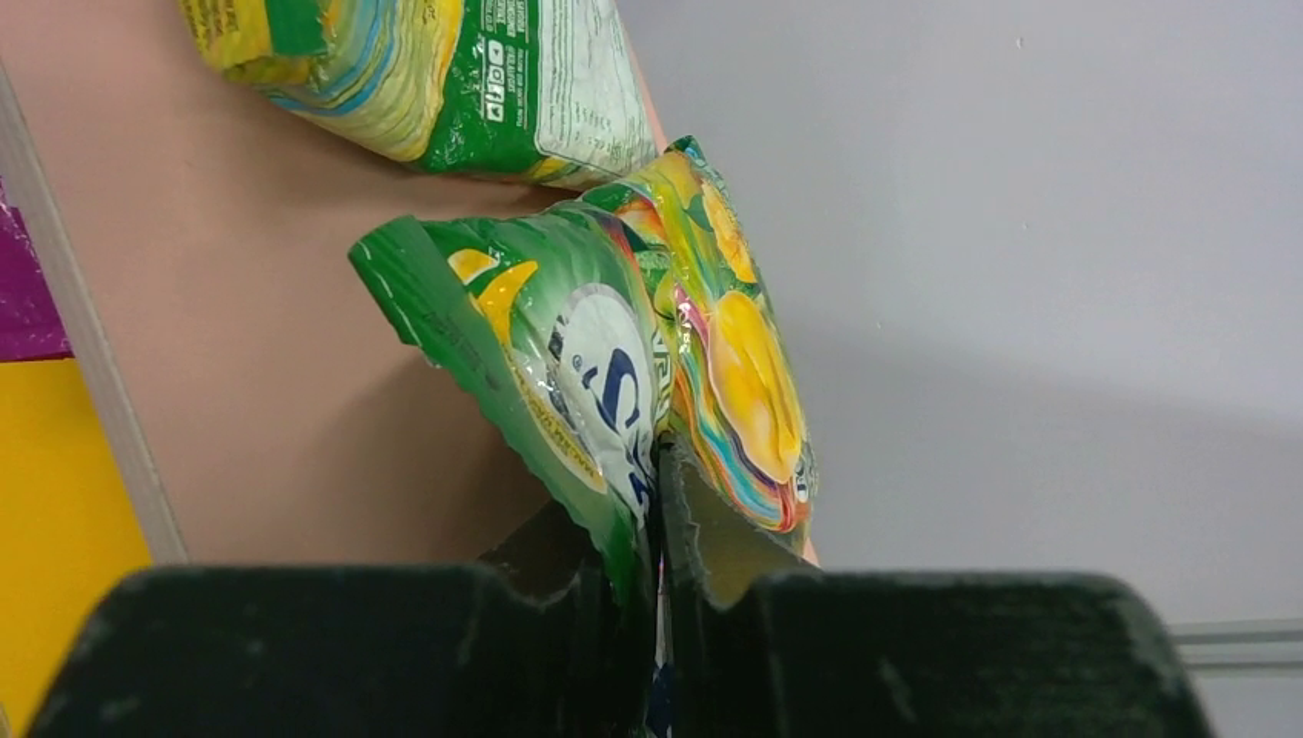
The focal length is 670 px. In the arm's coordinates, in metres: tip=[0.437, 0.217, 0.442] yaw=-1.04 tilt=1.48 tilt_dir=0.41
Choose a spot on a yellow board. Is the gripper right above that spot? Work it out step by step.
Yellow board: pixel (69, 531)
Where the gripper would land: (562, 470)
Error right in the image ≈ -0.062 m
Error up in the image ≈ -0.007 m
Image right, in the arm's axes = (cos(yaw), sin(yaw)) = (cos(-1.04), sin(-1.04)) = (0.506, -0.862)
Image up, in the arm's axes = (-sin(yaw), cos(yaw)) = (0.862, 0.506)
Move = error right × image right + error up × image up = -0.062 × (0.506, -0.862) + (-0.007) × (0.862, 0.506) = (-0.037, 0.050) m
Goal = tip + move = (0.437, 0.217) + (-0.037, 0.050) = (0.400, 0.267) m
Length of the move = √((-0.037)² + 0.050²) = 0.062 m
Lined up (within 0.02 m)? 0.062 ≥ 0.02, so no
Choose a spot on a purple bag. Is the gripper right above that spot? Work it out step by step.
Purple bag: pixel (34, 339)
Where the gripper would land: (562, 470)
Error right in the image ≈ -0.094 m
Error up in the image ≈ 0.020 m
Image right, in the arm's axes = (cos(yaw), sin(yaw)) = (cos(-1.04), sin(-1.04)) = (0.506, -0.862)
Image up, in the arm's axes = (-sin(yaw), cos(yaw)) = (0.862, 0.506)
Move = error right × image right + error up × image up = -0.094 × (0.506, -0.862) + 0.020 × (0.862, 0.506) = (-0.030, 0.091) m
Goal = tip + move = (0.437, 0.217) + (-0.030, 0.091) = (0.407, 0.308) m
Length of the move = √((-0.030)² + 0.091²) = 0.096 m
Lined up (within 0.02 m)? 0.096 ≥ 0.02, so no
